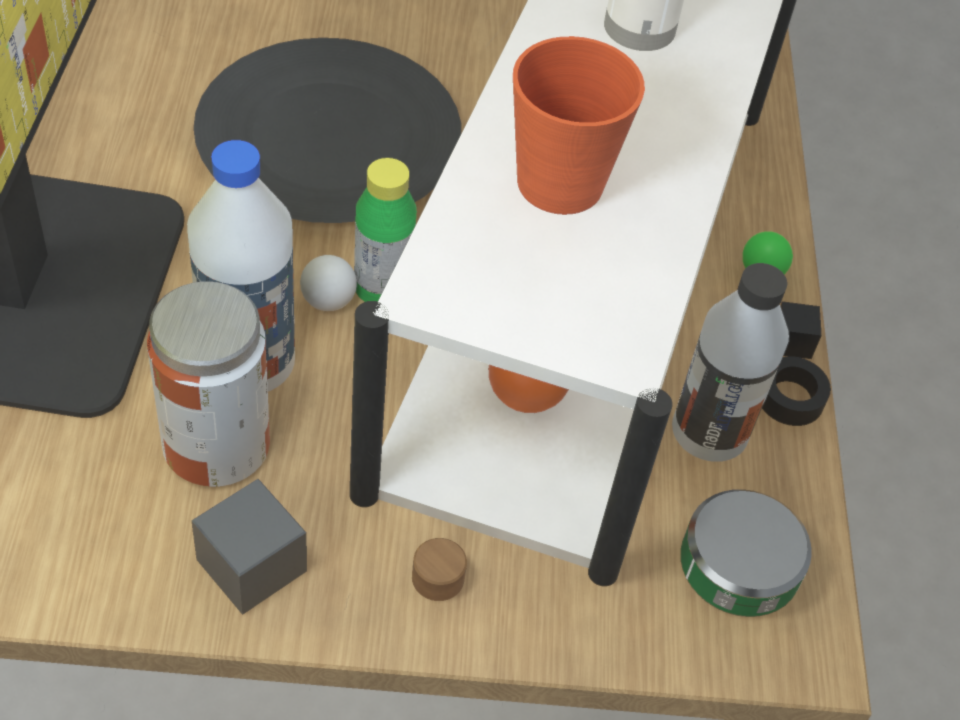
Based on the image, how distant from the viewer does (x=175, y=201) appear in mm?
1176

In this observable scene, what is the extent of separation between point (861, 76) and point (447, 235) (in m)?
1.706

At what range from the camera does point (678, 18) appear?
1042 millimetres

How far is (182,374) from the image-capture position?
92.9 cm

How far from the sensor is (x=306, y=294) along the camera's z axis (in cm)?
111.0

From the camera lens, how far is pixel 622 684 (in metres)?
0.962

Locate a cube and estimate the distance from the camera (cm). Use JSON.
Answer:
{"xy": [802, 329], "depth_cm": 112.4}

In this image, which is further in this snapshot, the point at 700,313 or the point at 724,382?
the point at 700,313

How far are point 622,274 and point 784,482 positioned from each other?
0.820 feet

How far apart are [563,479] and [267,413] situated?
21.2 centimetres

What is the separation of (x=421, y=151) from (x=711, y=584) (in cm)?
45.8

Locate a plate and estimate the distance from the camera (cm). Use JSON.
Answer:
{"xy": [329, 121], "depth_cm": 125.6}

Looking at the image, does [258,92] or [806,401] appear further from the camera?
[258,92]

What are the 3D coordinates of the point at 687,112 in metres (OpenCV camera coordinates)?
(0.142, -0.170, 1.011)

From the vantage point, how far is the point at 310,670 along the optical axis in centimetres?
95.6

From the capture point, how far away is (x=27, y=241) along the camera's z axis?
3.538ft

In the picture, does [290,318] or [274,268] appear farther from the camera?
[290,318]

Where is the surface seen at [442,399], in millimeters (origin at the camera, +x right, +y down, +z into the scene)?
(-27, 29, 1075)

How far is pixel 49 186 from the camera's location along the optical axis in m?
1.174
